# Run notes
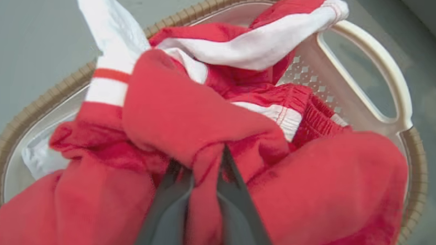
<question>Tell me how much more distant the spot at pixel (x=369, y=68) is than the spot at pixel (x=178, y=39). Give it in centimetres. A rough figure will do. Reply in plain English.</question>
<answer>Around 22 centimeters deeper.</answer>
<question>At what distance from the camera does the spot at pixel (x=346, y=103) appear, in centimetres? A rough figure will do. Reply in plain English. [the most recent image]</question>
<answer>27 centimeters, roughly.</answer>
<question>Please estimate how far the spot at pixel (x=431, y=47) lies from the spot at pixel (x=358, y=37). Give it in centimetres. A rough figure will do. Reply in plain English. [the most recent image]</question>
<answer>Roughly 31 centimeters.</answer>
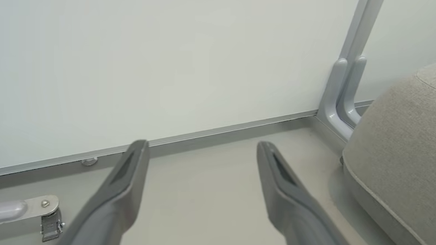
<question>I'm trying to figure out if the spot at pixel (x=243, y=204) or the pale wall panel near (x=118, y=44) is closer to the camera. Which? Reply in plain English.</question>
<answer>The pale wall panel near (x=118, y=44) is closer.</answer>
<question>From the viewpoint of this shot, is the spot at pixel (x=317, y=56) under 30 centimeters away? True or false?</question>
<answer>False</answer>
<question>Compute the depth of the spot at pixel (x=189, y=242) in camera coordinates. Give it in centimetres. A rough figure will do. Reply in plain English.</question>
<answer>It's 52 centimeters away.</answer>
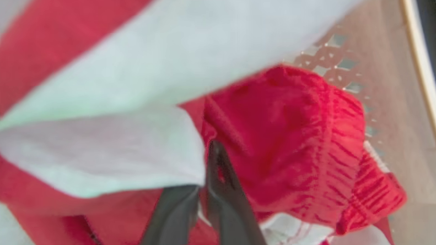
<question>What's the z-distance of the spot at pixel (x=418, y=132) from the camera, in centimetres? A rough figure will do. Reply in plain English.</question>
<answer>13 centimeters.</answer>
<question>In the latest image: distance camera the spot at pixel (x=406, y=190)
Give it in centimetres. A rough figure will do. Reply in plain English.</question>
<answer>I'd say 14 centimeters.</answer>
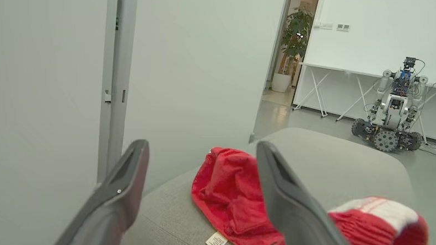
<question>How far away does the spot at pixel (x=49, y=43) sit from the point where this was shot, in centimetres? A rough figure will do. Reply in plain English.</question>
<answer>51 centimeters, roughly.</answer>
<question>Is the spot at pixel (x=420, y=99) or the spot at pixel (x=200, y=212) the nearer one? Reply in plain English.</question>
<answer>The spot at pixel (x=200, y=212) is closest.</answer>
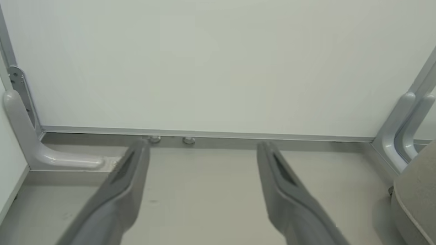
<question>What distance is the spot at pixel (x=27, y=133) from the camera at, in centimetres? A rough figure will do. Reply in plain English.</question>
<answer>It's roughly 48 centimeters from the lens.</answer>
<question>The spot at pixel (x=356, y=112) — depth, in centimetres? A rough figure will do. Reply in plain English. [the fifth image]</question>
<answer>76 centimeters.</answer>
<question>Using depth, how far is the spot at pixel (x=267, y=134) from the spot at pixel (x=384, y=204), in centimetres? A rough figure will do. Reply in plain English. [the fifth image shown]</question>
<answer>Looks like 35 centimeters.</answer>
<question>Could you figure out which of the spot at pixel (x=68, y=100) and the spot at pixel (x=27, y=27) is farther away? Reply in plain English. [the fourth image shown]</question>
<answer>I think the spot at pixel (x=68, y=100).</answer>
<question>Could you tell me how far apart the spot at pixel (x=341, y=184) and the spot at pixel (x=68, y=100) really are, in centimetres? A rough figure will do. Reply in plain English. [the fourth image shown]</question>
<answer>Straight line: 69 centimeters.</answer>
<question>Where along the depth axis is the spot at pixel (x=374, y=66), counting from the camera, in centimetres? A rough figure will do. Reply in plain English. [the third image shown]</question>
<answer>Somewhere near 13 centimeters.</answer>
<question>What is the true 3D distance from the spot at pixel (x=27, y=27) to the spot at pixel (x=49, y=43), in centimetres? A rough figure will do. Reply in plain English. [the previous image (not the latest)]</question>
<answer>It comes to 5 centimeters.</answer>
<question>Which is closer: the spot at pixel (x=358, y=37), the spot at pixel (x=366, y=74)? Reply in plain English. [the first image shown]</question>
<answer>The spot at pixel (x=358, y=37) is closer to the camera.</answer>
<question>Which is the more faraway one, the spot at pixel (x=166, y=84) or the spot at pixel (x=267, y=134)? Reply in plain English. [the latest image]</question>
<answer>The spot at pixel (x=267, y=134) is further away.</answer>
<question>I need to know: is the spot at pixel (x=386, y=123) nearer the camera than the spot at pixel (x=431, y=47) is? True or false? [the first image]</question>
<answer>True</answer>
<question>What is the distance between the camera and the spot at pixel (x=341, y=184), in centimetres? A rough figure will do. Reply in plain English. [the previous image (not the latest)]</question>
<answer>The spot at pixel (x=341, y=184) sits about 69 centimeters away.</answer>
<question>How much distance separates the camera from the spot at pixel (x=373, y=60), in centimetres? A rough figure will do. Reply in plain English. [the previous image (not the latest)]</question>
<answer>Roughly 338 centimeters.</answer>
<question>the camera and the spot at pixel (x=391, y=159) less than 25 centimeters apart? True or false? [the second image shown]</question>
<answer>False</answer>
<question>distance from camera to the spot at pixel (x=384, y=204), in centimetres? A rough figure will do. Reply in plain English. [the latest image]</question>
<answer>72 centimeters from the camera.</answer>
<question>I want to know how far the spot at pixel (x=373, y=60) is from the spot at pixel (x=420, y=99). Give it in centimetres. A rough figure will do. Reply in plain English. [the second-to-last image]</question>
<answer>Just about 82 centimeters.</answer>
